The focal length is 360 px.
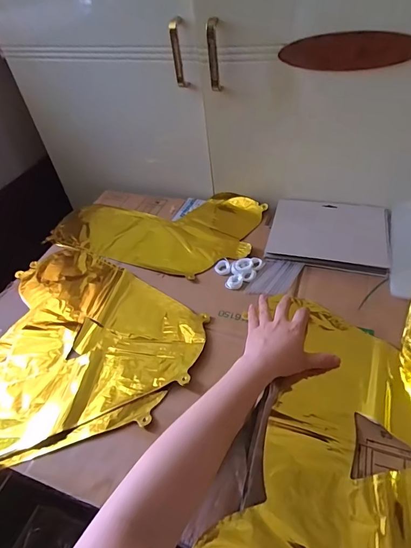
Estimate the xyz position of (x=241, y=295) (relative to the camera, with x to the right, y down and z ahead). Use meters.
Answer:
(0.058, 0.035, 0.579)

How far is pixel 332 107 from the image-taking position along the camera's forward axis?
2.063 ft

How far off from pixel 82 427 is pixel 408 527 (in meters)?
0.37

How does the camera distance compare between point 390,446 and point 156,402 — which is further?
point 156,402

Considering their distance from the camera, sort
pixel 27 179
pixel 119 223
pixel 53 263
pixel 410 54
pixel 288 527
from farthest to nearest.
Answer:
pixel 27 179 > pixel 119 223 > pixel 53 263 > pixel 410 54 > pixel 288 527

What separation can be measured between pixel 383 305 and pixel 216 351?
25.7 centimetres

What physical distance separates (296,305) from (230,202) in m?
0.31

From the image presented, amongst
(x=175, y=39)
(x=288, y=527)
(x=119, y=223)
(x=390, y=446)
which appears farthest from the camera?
(x=119, y=223)

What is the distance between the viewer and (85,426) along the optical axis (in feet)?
1.48

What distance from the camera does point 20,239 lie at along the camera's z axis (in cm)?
103.5

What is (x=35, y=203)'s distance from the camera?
1.06m

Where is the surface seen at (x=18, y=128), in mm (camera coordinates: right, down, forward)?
(-514, -398, 989)

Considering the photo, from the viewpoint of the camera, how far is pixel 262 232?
68.3 cm

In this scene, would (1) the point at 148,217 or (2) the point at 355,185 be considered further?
(1) the point at 148,217

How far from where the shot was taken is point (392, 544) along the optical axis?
337 mm

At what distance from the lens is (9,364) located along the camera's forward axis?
52.3 cm

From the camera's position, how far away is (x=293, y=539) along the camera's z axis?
0.35 metres

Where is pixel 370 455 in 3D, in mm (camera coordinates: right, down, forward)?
(181, 199, 396)

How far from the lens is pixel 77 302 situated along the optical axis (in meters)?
0.59

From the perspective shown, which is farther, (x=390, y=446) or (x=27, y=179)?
(x=27, y=179)

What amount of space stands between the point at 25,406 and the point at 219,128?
0.57 metres

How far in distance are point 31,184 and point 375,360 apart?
99.3 cm

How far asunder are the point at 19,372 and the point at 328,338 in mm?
441
